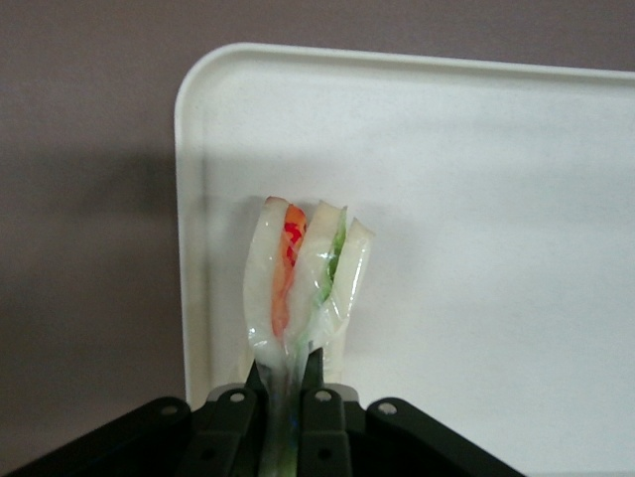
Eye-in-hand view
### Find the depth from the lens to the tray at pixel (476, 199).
204 mm

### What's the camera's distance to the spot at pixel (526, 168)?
202 mm

